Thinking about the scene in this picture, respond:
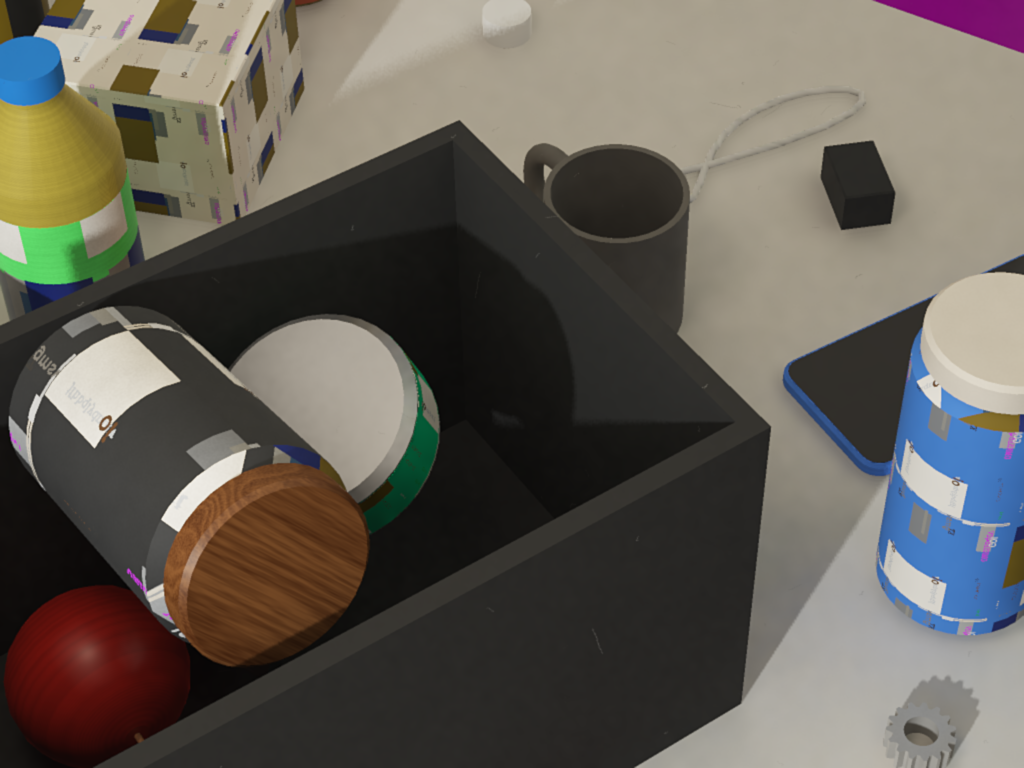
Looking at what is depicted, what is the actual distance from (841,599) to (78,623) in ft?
1.043

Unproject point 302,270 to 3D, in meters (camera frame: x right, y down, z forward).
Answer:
(-0.083, -0.045, 0.866)

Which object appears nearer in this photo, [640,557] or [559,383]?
[640,557]

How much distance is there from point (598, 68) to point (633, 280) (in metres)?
0.220

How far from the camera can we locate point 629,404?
835 millimetres

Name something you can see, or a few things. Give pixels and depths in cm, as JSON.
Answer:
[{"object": "bottle", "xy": [57, 183], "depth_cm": 93.1}, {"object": "block", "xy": [857, 185], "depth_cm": 106.6}]

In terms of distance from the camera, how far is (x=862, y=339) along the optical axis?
101.5 centimetres

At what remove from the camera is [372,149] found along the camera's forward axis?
1123 millimetres

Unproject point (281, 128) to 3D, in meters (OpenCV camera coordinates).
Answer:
(-0.119, -0.132, 1.126)

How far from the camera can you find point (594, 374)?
85.1 cm

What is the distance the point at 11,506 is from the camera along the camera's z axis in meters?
0.854

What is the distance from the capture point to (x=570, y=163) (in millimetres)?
1001

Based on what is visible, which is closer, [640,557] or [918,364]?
[640,557]

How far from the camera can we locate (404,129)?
1.133 metres

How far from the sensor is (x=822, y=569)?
93.5 centimetres

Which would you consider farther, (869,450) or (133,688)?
(869,450)

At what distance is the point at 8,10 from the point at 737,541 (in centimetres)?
50.9

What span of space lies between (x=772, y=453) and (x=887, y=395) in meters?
0.061
